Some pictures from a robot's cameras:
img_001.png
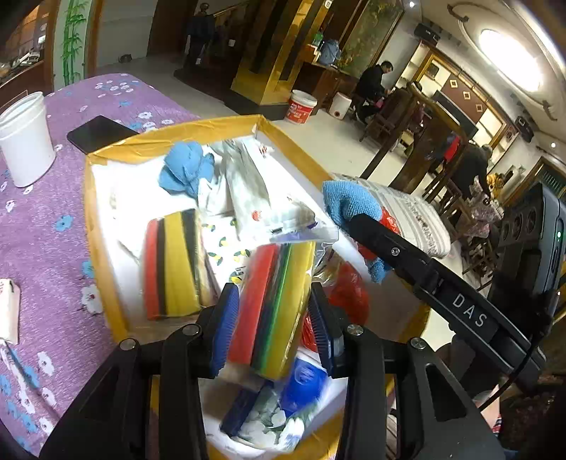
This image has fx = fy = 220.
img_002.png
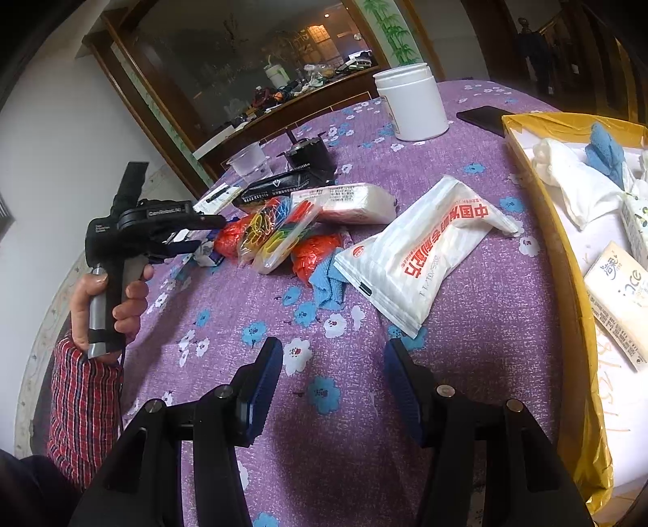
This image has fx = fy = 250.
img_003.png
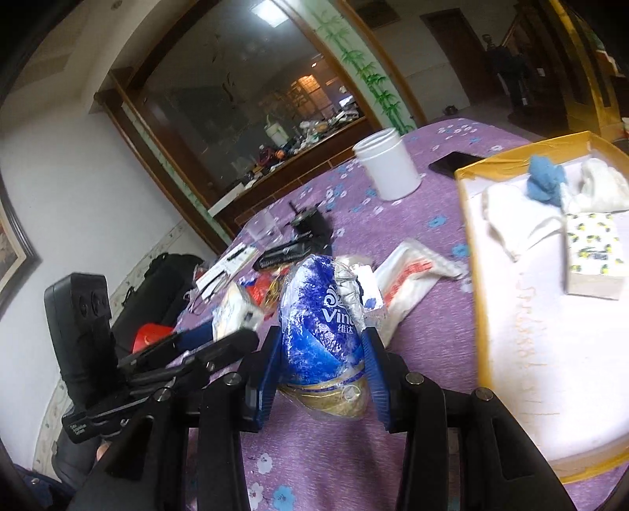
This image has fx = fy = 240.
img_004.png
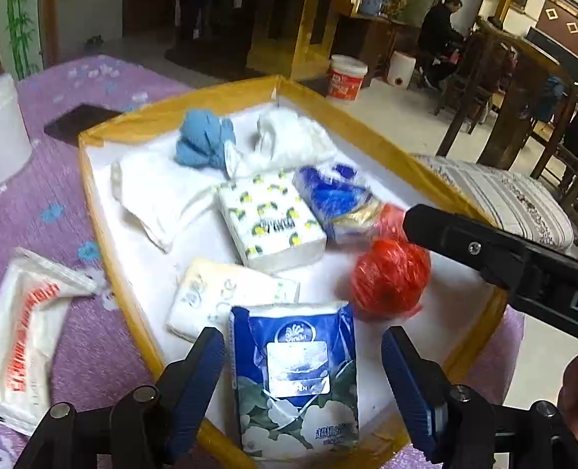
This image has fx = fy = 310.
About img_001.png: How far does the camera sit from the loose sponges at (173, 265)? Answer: About 0.130 metres.
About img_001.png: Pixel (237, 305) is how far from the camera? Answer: About 0.109 metres.
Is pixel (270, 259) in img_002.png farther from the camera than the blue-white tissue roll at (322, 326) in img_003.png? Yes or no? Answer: Yes.
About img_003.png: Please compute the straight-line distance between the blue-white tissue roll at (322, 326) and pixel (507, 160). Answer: About 0.304 metres.
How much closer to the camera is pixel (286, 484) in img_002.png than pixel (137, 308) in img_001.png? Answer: 0.038 metres.
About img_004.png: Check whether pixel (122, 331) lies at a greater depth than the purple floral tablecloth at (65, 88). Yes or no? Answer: No.
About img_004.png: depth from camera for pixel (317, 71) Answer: About 2.123 metres.
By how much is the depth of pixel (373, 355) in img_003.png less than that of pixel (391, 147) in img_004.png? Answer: 0.165 metres.
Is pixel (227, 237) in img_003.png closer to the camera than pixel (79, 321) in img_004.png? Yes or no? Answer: No.
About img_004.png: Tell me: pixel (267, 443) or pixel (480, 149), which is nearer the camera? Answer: Pixel (267, 443).
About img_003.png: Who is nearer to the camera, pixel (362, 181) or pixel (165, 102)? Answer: Pixel (362, 181).
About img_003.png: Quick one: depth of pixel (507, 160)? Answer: About 0.213 metres.
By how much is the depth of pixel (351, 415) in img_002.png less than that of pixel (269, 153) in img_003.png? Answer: 1.238 metres.
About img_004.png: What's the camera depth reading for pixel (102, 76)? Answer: About 0.434 metres.
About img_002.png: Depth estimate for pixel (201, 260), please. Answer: About 0.304 metres.
